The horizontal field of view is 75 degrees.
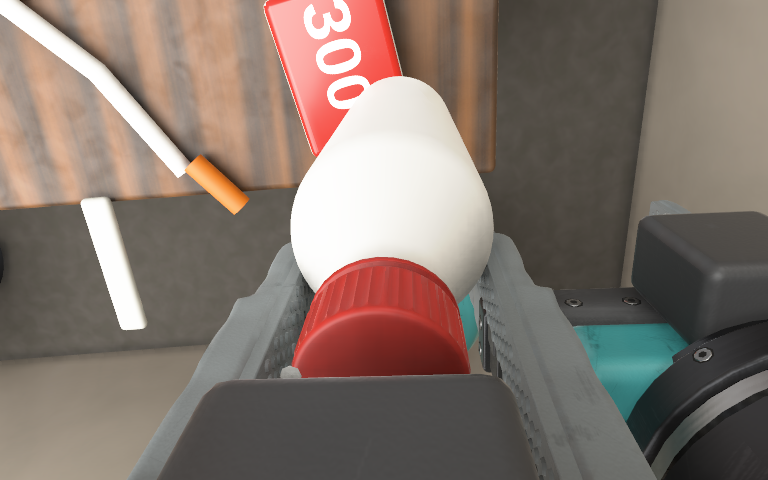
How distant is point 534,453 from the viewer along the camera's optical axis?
3.49 inches

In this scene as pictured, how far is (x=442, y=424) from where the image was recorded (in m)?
0.043

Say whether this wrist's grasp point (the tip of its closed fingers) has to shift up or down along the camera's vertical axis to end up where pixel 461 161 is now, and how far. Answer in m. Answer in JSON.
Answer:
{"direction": "up", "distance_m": 0.027}

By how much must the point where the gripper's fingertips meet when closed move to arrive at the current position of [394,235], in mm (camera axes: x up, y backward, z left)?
(8, 63, 2)

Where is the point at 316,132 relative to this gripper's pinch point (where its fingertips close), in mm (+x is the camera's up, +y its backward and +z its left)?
(105, -285, 65)

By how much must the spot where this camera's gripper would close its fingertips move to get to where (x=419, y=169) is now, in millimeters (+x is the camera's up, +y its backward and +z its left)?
(24, 48, -5)

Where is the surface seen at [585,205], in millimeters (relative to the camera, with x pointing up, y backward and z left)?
(93, -1337, -541)

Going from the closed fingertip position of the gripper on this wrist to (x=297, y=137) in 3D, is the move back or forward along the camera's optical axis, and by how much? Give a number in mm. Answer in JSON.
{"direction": "forward", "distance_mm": 335}

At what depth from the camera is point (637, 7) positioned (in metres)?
1.150

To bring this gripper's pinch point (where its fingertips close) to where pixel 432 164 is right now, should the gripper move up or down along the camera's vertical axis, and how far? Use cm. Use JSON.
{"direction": "up", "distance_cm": 2.5}

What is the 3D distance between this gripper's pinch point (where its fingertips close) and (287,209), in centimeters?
117.5

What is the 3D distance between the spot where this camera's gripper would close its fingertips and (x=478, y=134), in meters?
0.371

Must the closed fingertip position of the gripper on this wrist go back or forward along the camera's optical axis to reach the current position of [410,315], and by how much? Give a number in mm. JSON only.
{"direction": "back", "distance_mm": 92}

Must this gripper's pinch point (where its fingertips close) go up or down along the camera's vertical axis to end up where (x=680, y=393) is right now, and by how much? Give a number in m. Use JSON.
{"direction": "down", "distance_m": 0.023}

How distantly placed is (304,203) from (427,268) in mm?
42

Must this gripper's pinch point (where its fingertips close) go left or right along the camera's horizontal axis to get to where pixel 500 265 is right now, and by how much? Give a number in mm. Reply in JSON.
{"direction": "right", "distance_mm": 29}

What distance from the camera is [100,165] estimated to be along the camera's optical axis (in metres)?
0.508

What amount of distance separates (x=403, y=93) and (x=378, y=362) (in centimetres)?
14.6

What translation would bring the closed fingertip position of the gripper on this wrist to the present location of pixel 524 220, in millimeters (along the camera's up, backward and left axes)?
(60, -1179, -376)

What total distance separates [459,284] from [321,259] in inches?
1.28
